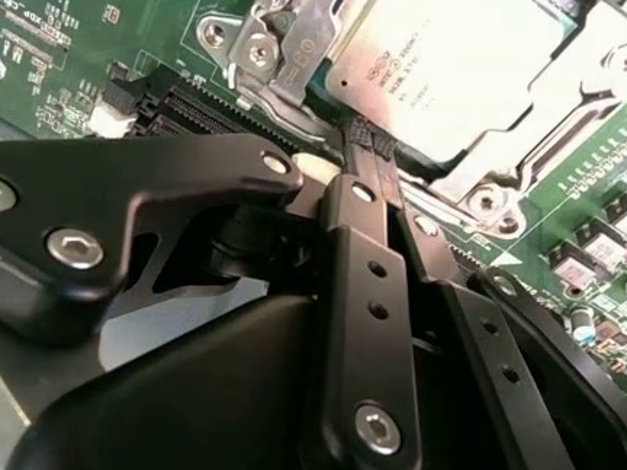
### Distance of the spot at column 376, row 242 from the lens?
About 10.7 cm from the camera.

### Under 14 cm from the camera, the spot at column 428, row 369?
yes

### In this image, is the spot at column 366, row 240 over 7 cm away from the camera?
yes

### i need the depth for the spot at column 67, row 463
Estimated at 5.4 cm.

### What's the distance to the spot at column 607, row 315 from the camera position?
17.8 cm from the camera.

